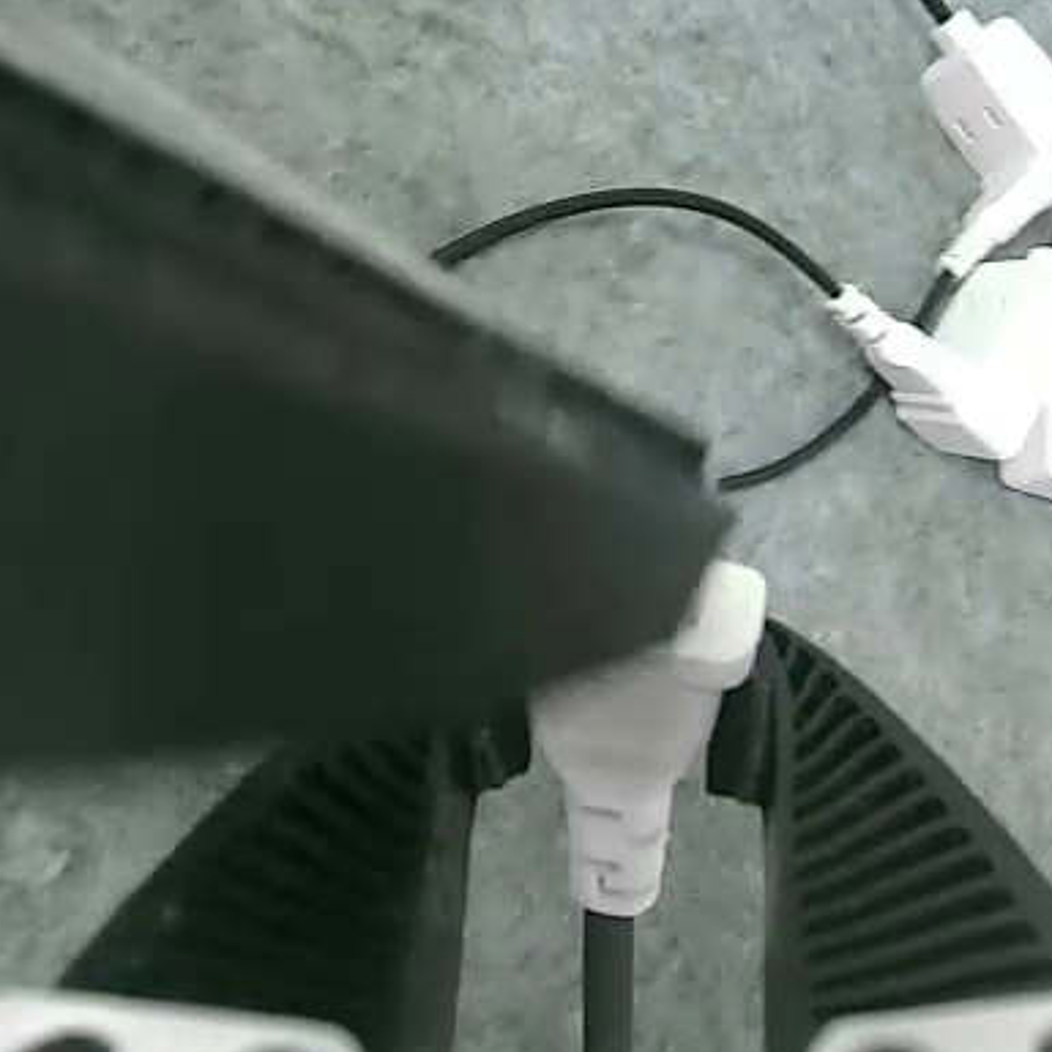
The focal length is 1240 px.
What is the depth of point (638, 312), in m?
0.287
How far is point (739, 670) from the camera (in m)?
0.116
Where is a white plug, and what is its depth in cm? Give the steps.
Position in the image: (1001, 99)
Edges: (991, 22), (1013, 234)
Size in pixels = sqrt((1013 - 991)^2 + (234 - 22)^2) = 213 px
Physical size ≈ 5.7 cm
Distance from the camera = focal length * physical size / size in pixels = 1240 * 5.7 / 213 = 33.2 cm
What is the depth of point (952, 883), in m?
0.089
